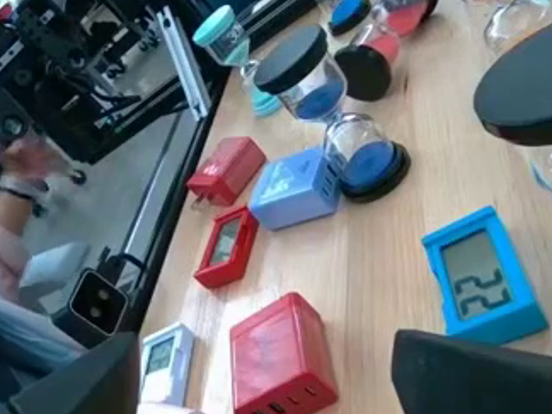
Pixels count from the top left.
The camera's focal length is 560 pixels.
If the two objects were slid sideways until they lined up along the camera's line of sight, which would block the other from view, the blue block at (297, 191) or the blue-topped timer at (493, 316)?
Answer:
the blue-topped timer
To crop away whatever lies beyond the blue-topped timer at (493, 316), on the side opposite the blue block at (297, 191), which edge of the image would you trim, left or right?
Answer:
right
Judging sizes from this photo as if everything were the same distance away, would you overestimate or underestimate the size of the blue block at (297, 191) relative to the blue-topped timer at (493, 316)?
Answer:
underestimate
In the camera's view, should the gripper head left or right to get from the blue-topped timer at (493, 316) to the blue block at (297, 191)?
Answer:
left
